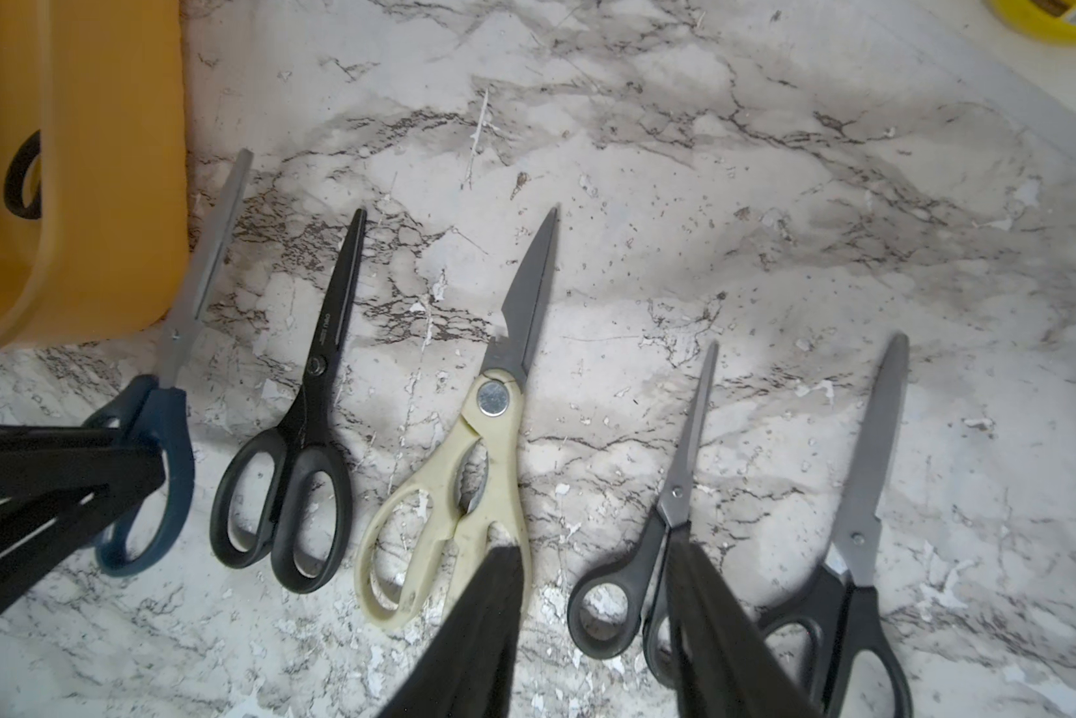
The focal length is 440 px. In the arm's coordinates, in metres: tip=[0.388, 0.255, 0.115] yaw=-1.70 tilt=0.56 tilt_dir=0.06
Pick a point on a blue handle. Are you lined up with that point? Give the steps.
Blue handle: at (160, 427)
Where the gripper would land: (610, 465)
Error right in the image: about -0.171 m
Error up in the image: about 0.018 m
Image right, in the arm's axes = (cos(yaw), sin(yaw)) = (cos(-1.70), sin(-1.70)) = (-0.129, -0.992)
Image up, in the arm's axes = (-sin(yaw), cos(yaw)) = (0.992, -0.129)
Move = error right * image right + error up * image up = -0.171 * (-0.129, -0.992) + 0.018 * (0.992, -0.129) = (0.040, 0.167) m
New position = tip + move = (0.388, 0.255) + (0.040, 0.167) = (0.428, 0.422) m
Distance to move = sqrt(0.040^2 + 0.167^2) = 0.172 m
Lined up (within 0.02 m)? 0.172 >= 0.02, so no
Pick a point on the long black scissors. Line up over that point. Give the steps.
Long black scissors: at (833, 606)
Where the gripper would land: (610, 465)
Error right in the image: about 0.091 m
Error up in the image: about -0.048 m
Image right, in the arm's axes = (cos(yaw), sin(yaw)) = (cos(-1.70), sin(-1.70)) = (-0.129, -0.992)
Image up, in the arm's axes = (-sin(yaw), cos(yaw)) = (0.992, -0.129)
Move = error right * image right + error up * image up = 0.091 * (-0.129, -0.992) + (-0.048) * (0.992, -0.129) = (-0.059, -0.084) m
New position = tip + move = (0.388, 0.255) + (-0.059, -0.084) = (0.329, 0.171) m
Distance to move = sqrt((-0.059)^2 + (-0.084)^2) = 0.103 m
Lined up before moving (within 0.02 m)? 0.103 >= 0.02, so no
